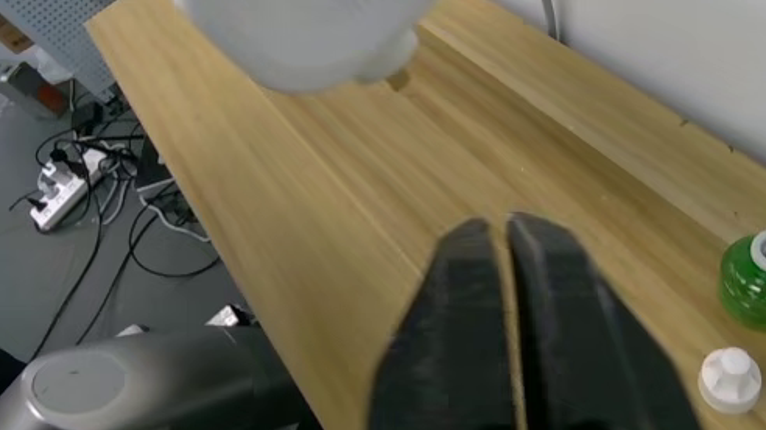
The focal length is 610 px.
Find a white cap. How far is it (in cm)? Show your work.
Position in the image: (729, 380)
Endpoints: (730, 348), (730, 413)
Size in the image = 413 - 348 = 65 px
True size ≈ 3.1 cm
Distance from the camera = focal length * true size / size in the image = 610 * 3.1 / 65 = 29.1 cm
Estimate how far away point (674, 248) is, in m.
0.338
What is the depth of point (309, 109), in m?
0.476
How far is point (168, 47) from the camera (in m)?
0.579
